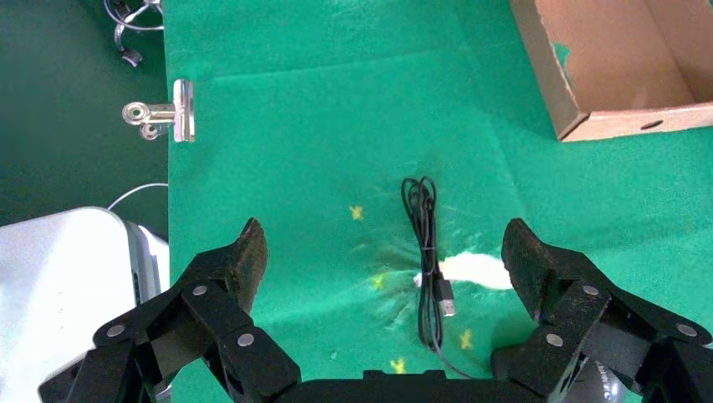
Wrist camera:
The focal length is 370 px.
How far is the spot at (621, 254) from me, looking through this camera? Give it in centimetres.
Answer:
35.5
What's the 3D distance the spot at (299, 304) to the spot at (666, 369)? Give it in centimetres.
Answer:
27.3
Tell me how far into the scene the spot at (505, 101) sits, measured from the camera. Give it in centimetres.
Answer:
40.5
i need the depth for the spot at (666, 369)
Give it in centimetres.
Answer:
8.2
Does the spot at (299, 304) appear closer to the camera than the spot at (525, 18) in this picture?
Answer:
Yes.
Range to the spot at (199, 224)? Give it in centimetres.
Answer:
34.0
